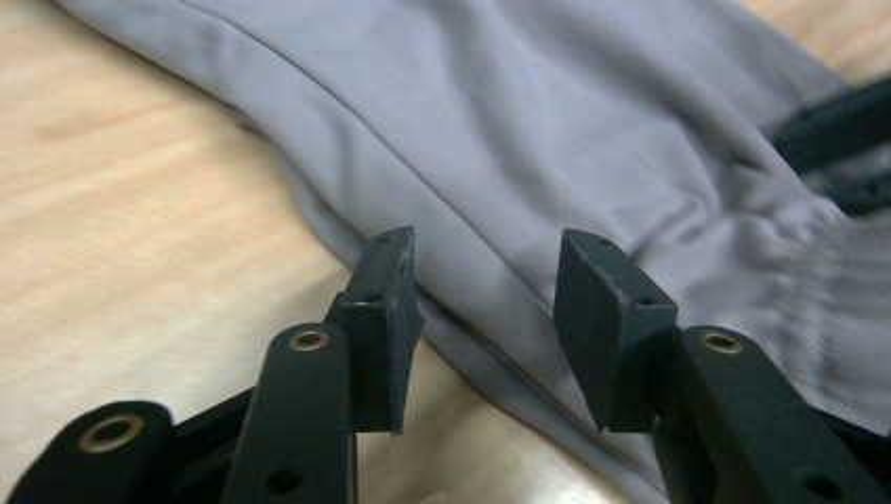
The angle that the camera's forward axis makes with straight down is 29°.
